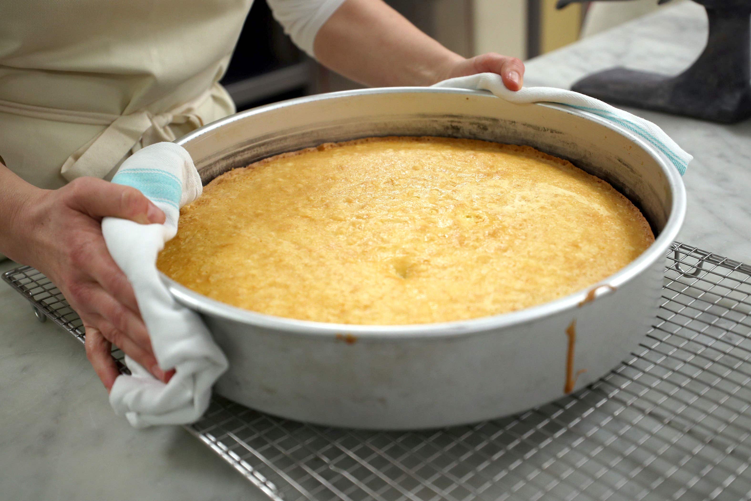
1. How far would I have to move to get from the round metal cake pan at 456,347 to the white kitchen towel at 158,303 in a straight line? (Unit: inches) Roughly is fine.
8
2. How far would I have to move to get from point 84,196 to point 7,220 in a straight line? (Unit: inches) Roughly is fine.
4
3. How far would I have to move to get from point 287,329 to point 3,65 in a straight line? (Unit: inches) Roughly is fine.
17
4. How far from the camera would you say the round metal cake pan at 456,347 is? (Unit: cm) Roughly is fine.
54
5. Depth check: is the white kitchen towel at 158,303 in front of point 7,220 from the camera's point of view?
yes
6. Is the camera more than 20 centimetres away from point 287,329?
yes
